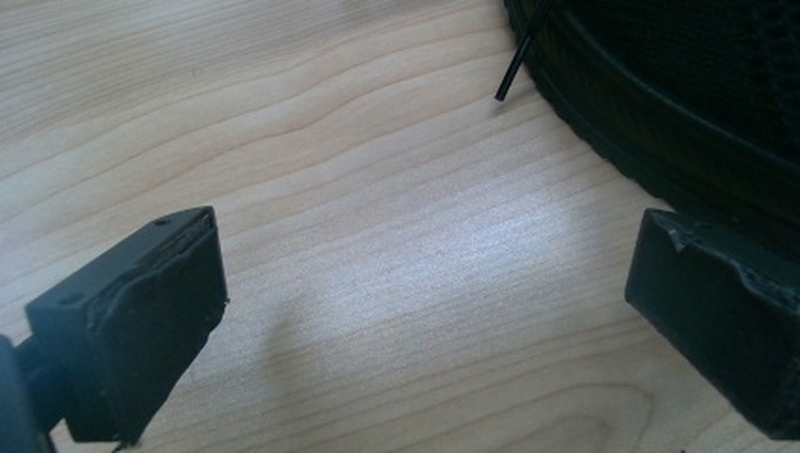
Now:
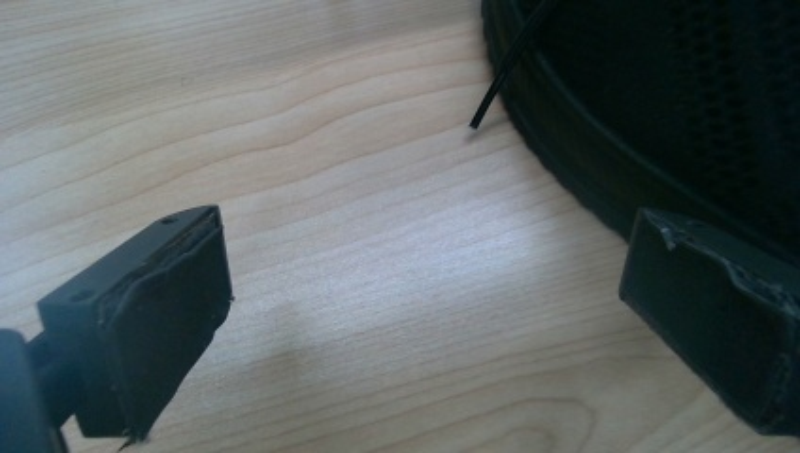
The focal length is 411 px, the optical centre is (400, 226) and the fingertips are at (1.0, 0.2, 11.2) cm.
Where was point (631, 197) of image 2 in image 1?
[680, 158]
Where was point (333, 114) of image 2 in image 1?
[348, 94]
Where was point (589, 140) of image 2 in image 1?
[629, 100]
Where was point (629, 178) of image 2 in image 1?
[677, 138]
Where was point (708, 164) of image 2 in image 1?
[775, 110]
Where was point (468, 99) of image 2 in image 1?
[492, 69]
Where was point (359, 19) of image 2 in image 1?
out of view
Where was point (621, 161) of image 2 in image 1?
[667, 120]
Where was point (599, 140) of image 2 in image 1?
[640, 99]
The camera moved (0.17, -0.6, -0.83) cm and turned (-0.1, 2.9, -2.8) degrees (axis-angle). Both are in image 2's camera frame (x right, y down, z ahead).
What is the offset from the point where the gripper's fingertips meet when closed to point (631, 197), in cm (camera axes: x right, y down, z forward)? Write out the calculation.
Same point in image 1: (680, 158)
Lens distortion: small
With the camera's turn undone = (680, 158) rotated by (0.1, -2.9, 2.8) degrees = (653, 172)
Shift in y = 172 - 197 = -25 px
Pixels from centre = 172 - 226 = -54 px
Depth = (focal length * move down - pixels from centre * move ahead) / shift = (411 * (-0.6) - (-54) * (-0.83)) / (-25) = (-246.6 - 44.82) / (-25) = -291.42 / (-25) = 11.7 cm
Right of the camera = (x - centre x) * depth / focal length = (631 - 400) * 11.7 / 411 = 6.6 cm
Down from the camera = (y - centre y) * depth / focal length = (197 - 226) * 11.7 / 411 = -0.8 cm
From the fingertips = (right, down, depth) - fingertips = (6.6, -0.8, 11.7) - (1.0, 0.2, 11.2) = (5.6, -1.0, 0.5) cm
Between the fingers? no
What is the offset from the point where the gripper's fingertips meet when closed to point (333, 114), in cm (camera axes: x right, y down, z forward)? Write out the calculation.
Same point in image 1: (348, 94)
Lens distortion: small
With the camera's turn undone = (348, 94) rotated by (0.1, -2.9, 2.8) degrees = (333, 89)
Shift in y = 89 - 114 = -25 px
Pixels from centre = 89 - 226 = -137 px
Depth = (focal length * move down - pixels from centre * move ahead) / shift = (411 * (-0.6) - (-137) * (-0.83)) / (-25) = (-246.6 - 113.71) / (-25) = -360.31 / (-25) = 14.4 cm
Right of the camera = (x - centre x) * depth / focal length = (333 - 400) * 14.4 / 411 = -2.3 cm
Down from the camera = (y - centre y) * depth / focal length = (114 - 226) * 14.4 / 411 = -3.9 cm
From the fingertips = (right, down, depth) - fingertips = (-2.3, -3.9, 14.4) - (1.0, 0.2, 11.2) = (-3.3, -4.1, 3.2) cm
Between the fingers? no
